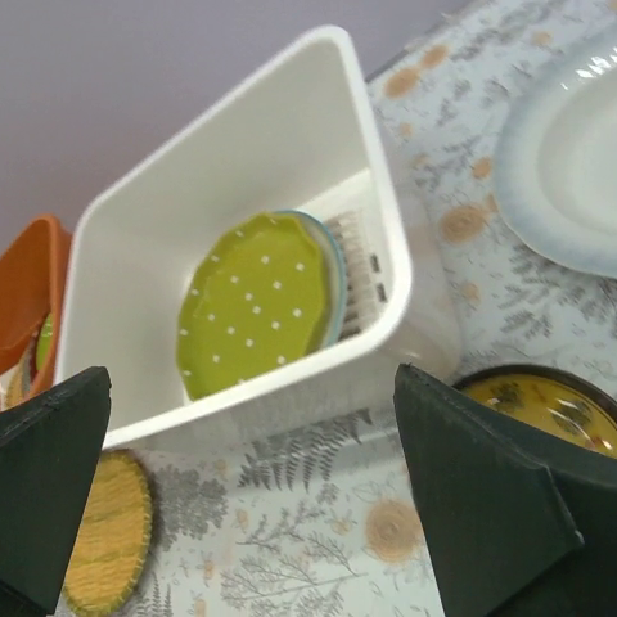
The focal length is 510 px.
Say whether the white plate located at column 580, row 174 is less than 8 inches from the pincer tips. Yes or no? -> no
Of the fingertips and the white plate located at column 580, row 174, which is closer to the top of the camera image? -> the white plate located at column 580, row 174
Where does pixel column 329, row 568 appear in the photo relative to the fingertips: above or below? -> below
